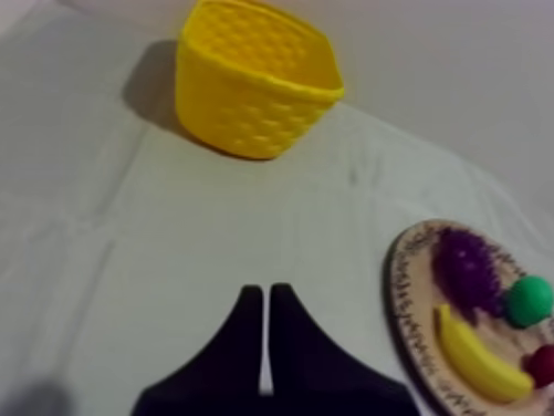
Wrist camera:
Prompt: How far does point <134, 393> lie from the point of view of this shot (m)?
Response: ~0.265 m

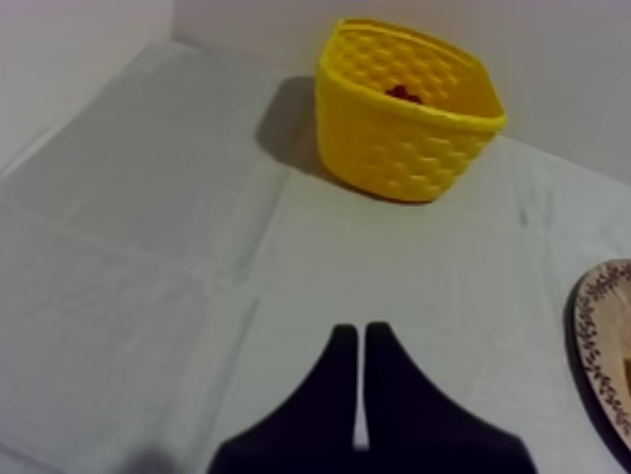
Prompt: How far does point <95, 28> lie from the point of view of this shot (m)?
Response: ~0.502 m

